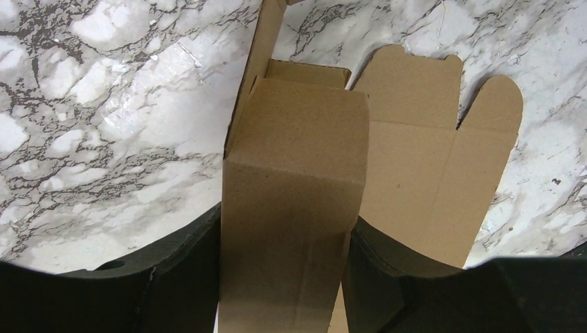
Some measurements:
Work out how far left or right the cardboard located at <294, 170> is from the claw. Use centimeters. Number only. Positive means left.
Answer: -0.7
